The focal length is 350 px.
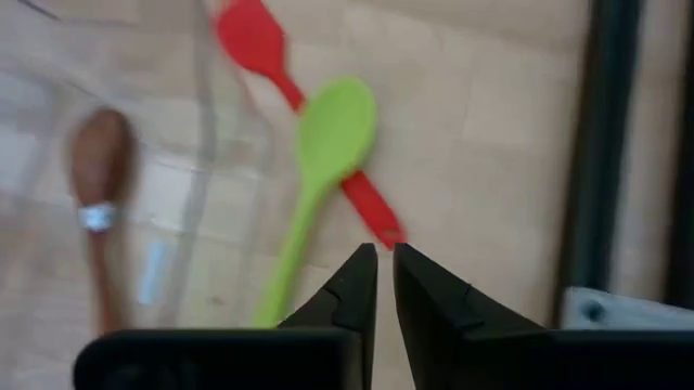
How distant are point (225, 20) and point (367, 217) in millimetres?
189

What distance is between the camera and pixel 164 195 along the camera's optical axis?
243mm

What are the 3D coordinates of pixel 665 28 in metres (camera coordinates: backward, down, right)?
(-0.218, -0.106, 0.200)

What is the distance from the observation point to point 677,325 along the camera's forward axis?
17.8 cm

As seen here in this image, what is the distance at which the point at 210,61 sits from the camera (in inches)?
10.29

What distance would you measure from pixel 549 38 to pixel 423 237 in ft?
0.530

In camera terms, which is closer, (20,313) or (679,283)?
(679,283)

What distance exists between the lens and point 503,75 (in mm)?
234

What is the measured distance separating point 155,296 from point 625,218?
295 millimetres

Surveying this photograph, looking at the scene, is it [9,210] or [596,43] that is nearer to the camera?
[596,43]

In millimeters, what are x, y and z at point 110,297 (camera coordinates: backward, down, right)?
(-232, 68, -161)

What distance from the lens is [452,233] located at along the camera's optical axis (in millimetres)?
217

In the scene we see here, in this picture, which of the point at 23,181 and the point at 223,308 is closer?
the point at 223,308

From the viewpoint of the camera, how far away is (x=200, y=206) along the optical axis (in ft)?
0.785

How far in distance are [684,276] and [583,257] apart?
0.164 ft

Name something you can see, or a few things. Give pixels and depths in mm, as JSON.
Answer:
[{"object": "red spatula", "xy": [283, 70], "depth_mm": 251}, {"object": "green spoon", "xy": [326, 152], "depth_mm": 218}, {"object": "brown spoon", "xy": [98, 163], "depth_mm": 241}]

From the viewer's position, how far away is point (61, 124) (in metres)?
0.266

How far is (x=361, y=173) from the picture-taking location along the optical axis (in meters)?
0.225
